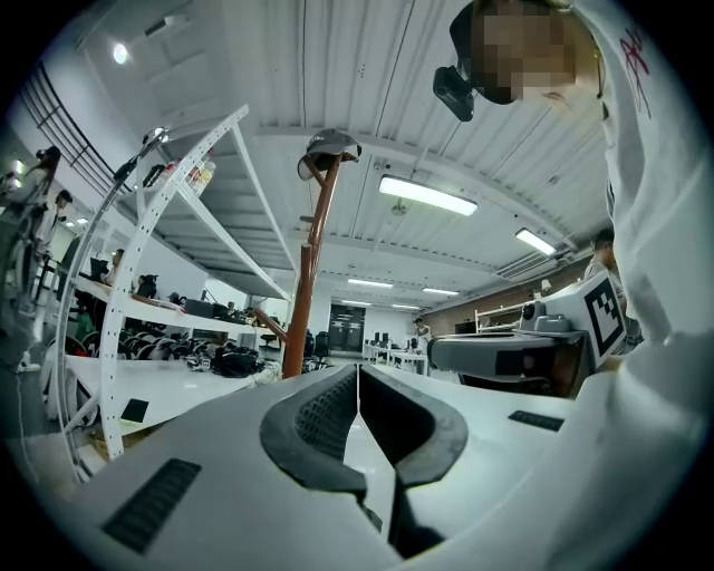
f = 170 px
Need depth of the spot at pixel column 343, row 311 from the camera. (Unit: centimetres) Say it as you would aloud.
Answer:
Five hundred five centimetres
From where this photo was taken, how far away is the spot at pixel column 424, row 336, in centimetres? Say it as you would aloud.
Answer:
Three hundred seventy-two centimetres
Need to know how much deeper the spot at pixel column 222, row 289 is than the spot at pixel column 420, row 358. (Unit: centimetres) Say it as you would aloud.
Answer:
Ninety-nine centimetres
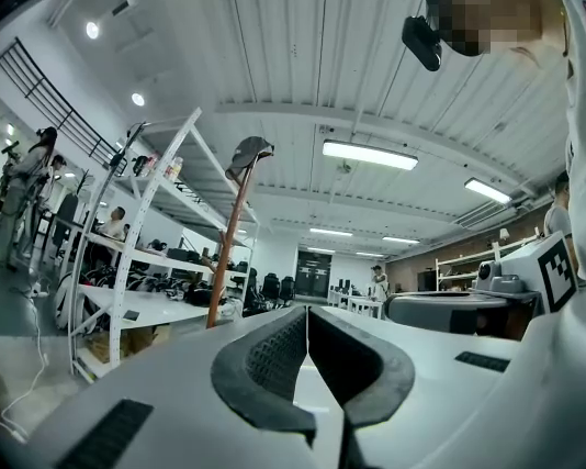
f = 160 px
Need depth of the spot at pixel column 356, row 125 from the camera. (Unit: centimetres) Say it as you would aloud.
Answer:
One hundred forty-seven centimetres
From where this photo was taken, how far away is the spot at pixel column 436, row 211, in centimetres? Say it as you would aloud.
Answer:
Three hundred six centimetres
